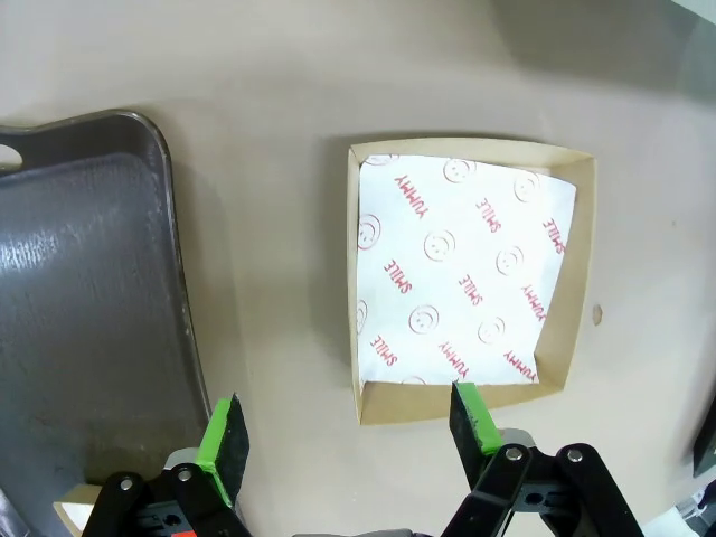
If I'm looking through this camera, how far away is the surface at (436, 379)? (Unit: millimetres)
233 millimeters
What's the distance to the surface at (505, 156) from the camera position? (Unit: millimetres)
193 millimeters
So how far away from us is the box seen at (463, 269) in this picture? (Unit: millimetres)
220 millimeters
